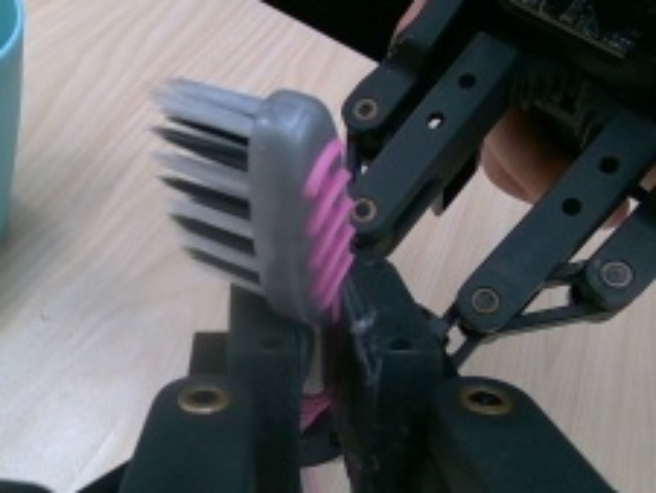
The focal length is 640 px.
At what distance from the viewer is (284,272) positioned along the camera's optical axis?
77mm

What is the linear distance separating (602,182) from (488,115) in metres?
0.03

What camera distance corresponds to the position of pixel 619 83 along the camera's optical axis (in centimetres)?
12.7

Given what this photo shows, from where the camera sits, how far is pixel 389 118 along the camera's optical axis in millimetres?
136

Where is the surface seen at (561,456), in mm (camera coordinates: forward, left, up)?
(64, -22, -20)

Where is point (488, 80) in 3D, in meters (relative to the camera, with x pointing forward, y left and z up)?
(0.132, -0.031, 0.033)

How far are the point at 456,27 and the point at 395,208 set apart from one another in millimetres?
41

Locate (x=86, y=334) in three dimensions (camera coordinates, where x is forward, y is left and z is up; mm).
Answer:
(246, 98, -35)

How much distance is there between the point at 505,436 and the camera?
67 mm

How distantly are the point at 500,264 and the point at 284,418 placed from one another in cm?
6.1

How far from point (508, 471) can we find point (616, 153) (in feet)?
0.26

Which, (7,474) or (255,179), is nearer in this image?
(255,179)

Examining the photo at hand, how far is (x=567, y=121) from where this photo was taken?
0.487 ft

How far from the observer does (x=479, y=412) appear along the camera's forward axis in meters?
0.07

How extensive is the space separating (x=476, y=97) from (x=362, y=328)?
68 mm

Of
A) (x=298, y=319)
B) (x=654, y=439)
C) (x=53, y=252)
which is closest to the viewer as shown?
(x=298, y=319)

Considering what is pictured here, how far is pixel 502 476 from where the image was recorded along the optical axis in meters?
0.06

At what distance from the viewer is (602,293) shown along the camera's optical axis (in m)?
0.12

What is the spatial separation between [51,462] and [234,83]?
0.832ft

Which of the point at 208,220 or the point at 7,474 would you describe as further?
the point at 7,474

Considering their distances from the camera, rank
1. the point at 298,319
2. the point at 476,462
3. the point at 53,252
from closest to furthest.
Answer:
1. the point at 476,462
2. the point at 298,319
3. the point at 53,252

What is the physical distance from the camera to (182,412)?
6.7 cm

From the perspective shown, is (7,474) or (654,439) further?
(654,439)
